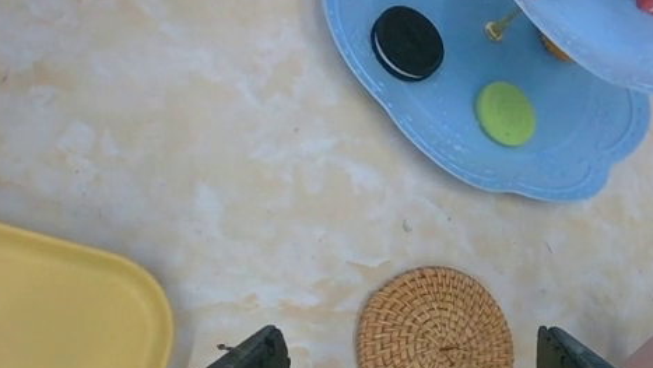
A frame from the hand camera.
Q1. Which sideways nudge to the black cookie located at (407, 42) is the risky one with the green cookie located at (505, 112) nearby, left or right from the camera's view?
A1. right

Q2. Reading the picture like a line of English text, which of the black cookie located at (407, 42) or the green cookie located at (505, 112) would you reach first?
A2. the black cookie

